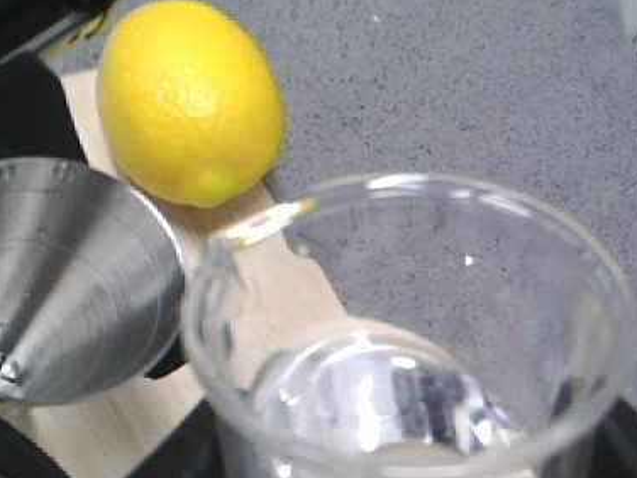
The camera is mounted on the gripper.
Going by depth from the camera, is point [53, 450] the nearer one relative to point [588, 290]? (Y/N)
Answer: N
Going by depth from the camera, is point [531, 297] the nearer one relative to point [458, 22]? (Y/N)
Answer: Y
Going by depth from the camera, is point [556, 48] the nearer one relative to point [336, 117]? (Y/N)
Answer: N
